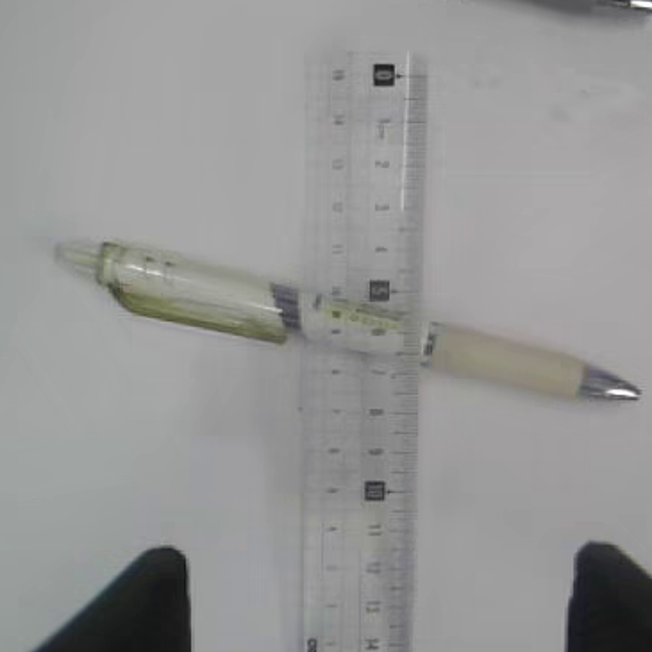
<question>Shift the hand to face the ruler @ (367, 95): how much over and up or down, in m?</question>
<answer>0.002m left and 0.060m up.</answer>
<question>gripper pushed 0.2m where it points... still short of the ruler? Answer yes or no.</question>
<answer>No.</answer>
